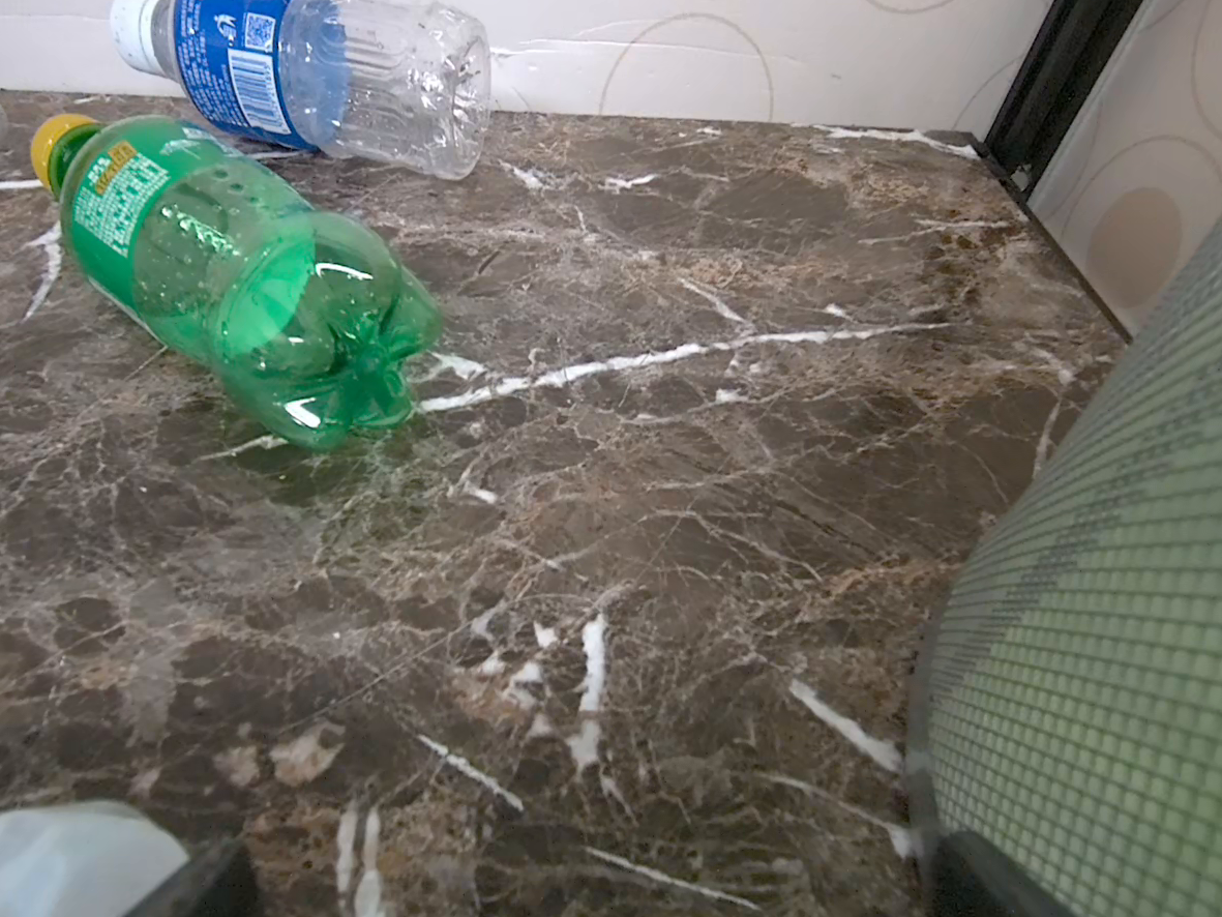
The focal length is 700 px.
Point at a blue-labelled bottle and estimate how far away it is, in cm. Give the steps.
Location: (307, 66)
Endpoints: (111, 19), (490, 103)
Size in pixels = sqrt((490 - 111)^2 + (103 - 19)^2) = 388 px
Physical size: about 16.7 cm
Depth = focal length * physical size / size in pixels = 700 * 16.7 / 388 = 30.1 cm
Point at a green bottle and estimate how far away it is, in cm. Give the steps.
Location: (259, 283)
Endpoints: (164, 343), (292, 190)
Size in pixels = sqrt((292 - 164)^2 + (343 - 190)^2) = 199 px
Physical size: about 5.6 cm
Depth = focal length * physical size / size in pixels = 700 * 5.6 / 199 = 19.7 cm
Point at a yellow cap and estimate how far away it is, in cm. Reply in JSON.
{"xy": [46, 131], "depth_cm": 23.8}
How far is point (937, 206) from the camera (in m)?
0.340
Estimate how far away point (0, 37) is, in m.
0.362
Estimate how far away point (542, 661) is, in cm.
18.4
